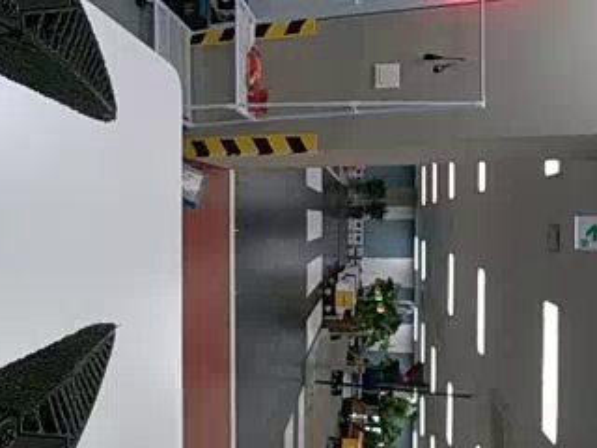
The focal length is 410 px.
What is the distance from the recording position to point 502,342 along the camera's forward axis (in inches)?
208.10

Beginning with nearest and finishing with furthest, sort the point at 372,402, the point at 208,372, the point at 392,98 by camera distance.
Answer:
the point at 392,98 < the point at 208,372 < the point at 372,402

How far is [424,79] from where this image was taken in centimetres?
205.9

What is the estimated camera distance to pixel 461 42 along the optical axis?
2.02 metres

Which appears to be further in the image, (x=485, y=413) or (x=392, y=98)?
(x=485, y=413)

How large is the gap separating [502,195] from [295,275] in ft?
9.69

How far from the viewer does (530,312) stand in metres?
4.35

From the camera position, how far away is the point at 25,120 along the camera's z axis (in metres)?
0.37

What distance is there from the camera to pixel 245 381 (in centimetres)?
359.8

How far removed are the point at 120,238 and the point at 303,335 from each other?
6.33 metres

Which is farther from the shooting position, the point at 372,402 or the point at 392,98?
the point at 372,402

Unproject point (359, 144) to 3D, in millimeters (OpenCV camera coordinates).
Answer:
(312, -414, 2132)

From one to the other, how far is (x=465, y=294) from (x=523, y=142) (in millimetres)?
5834

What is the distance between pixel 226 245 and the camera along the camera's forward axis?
3.11 metres

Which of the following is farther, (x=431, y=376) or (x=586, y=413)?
(x=431, y=376)

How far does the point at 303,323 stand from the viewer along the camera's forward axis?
6.56 metres

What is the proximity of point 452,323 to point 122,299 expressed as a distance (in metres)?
8.85

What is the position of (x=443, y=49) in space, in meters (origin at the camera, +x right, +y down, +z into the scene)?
(0.716, -0.870, 2.041)

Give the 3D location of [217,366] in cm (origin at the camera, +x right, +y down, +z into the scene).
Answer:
(-59.4, 103.9, 290.9)

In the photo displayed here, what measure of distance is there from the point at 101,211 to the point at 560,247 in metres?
4.08

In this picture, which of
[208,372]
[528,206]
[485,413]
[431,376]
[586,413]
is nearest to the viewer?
[208,372]

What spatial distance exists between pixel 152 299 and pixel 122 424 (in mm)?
160

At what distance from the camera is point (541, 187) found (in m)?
4.06
